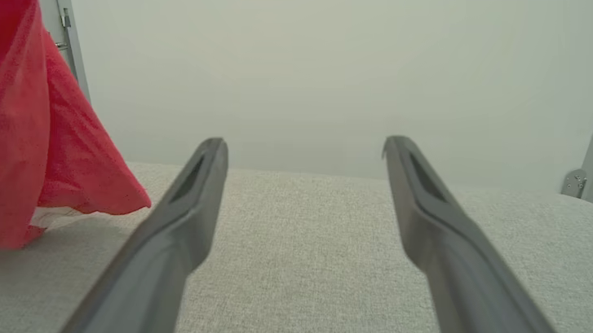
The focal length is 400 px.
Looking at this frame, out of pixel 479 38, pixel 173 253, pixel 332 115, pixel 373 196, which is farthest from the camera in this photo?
pixel 332 115

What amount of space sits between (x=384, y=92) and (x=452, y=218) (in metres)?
0.640

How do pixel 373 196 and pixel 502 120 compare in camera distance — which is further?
pixel 502 120

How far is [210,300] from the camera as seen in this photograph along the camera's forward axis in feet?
0.908

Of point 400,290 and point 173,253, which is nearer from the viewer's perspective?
point 173,253

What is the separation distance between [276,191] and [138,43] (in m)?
0.456

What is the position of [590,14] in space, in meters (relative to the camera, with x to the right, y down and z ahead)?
(0.457, -0.235, 0.594)

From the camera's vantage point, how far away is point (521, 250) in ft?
1.120

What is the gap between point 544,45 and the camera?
62.5 cm

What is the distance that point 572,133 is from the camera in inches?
27.24

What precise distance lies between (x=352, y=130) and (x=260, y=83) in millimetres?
188

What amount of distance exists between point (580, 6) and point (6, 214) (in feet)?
2.491

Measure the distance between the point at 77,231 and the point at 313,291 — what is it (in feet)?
0.652

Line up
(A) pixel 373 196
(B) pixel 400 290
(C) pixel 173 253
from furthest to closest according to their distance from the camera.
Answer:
1. (A) pixel 373 196
2. (B) pixel 400 290
3. (C) pixel 173 253

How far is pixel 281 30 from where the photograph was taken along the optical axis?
2.151 feet

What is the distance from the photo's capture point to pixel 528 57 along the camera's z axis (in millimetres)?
637

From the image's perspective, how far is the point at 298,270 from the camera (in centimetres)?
30.4

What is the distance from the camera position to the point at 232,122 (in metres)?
0.750

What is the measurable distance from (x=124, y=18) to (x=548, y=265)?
69.4cm

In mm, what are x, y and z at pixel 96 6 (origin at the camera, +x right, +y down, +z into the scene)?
(-350, -280, 665)

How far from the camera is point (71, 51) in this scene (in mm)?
707

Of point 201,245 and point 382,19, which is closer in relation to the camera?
point 201,245

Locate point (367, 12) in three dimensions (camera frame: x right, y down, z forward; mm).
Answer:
(115, -249, 628)
